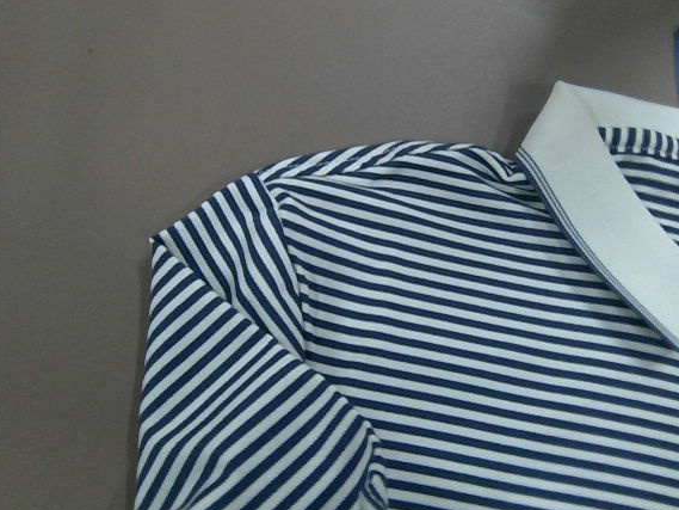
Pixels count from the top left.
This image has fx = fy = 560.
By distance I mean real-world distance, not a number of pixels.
The distance from the spot at pixel (240, 378) to the spot at pixel (610, 449) is 140 mm.
Comparing the spot at pixel (296, 60) with the spot at pixel (240, 378), the object at greater depth is the spot at pixel (296, 60).
Measured in 3D, the distance from the spot at pixel (296, 60) to the spot at pixel (553, 226) is 133 mm.
Looking through the camera, the spot at pixel (512, 37) is about 268 mm away.
The distance between the lens and the spot at pixel (610, 449) is 208 mm.
The spot at pixel (553, 226) sits 235 mm from the camera.
The z-distance from the camera to the spot at pixel (41, 44) is 233 mm.
The depth of the spot at pixel (462, 275) is 226 mm.
